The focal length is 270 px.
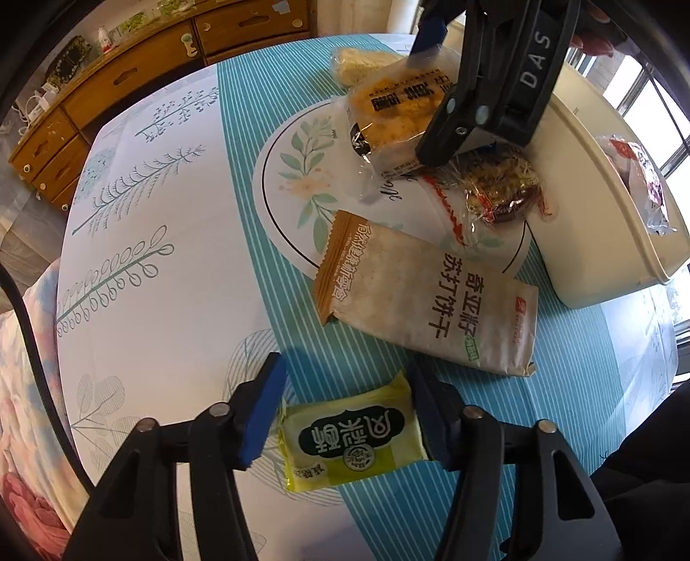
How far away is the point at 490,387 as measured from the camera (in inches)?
4.99

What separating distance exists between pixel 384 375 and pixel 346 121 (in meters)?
0.189

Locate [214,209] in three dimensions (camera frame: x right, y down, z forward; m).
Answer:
(-0.086, -0.055, 0.156)

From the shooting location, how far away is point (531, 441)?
60 millimetres

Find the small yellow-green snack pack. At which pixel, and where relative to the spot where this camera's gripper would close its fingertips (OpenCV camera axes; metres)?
(352,440), offset (0.004, 0.027, -0.031)

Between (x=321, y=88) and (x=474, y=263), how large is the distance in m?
0.215

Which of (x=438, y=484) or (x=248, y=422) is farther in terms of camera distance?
(x=438, y=484)

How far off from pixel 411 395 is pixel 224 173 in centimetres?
18.5

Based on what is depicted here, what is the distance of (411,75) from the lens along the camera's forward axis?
127 mm

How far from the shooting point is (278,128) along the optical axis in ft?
0.593

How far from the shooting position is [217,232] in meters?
0.151

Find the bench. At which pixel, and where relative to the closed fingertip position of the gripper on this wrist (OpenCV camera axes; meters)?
(173, 302), offset (-0.102, -0.029, 0.006)

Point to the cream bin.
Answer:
(604, 225)

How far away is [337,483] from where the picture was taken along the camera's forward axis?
0.312 feet

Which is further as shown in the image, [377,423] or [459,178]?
[459,178]

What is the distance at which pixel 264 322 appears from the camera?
0.135 m

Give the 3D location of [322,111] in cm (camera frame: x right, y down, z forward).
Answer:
(-1.8, -15.4, 18.8)

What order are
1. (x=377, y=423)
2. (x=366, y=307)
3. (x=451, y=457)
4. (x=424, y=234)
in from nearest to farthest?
1. (x=451, y=457)
2. (x=377, y=423)
3. (x=366, y=307)
4. (x=424, y=234)

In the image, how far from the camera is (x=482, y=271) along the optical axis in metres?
0.132

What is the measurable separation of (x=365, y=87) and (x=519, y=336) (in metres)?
0.189
